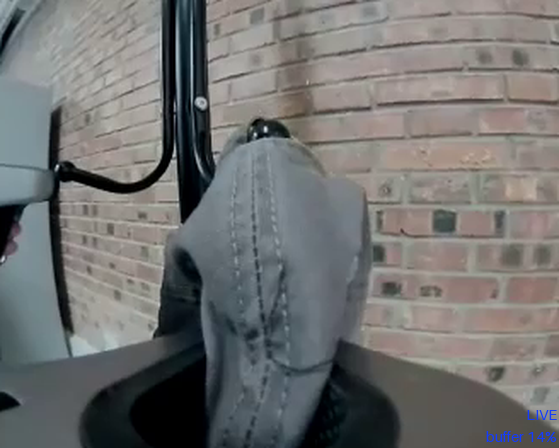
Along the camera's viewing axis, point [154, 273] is 70.5 centimeters out.
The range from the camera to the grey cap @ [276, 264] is 7.1 centimeters.
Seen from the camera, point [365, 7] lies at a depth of 39.8 centimeters.
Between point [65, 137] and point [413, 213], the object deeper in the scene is point [65, 137].
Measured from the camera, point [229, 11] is 49.8 centimeters away.
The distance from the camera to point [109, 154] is 71.9 centimeters.
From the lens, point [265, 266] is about 7.2 centimeters away.
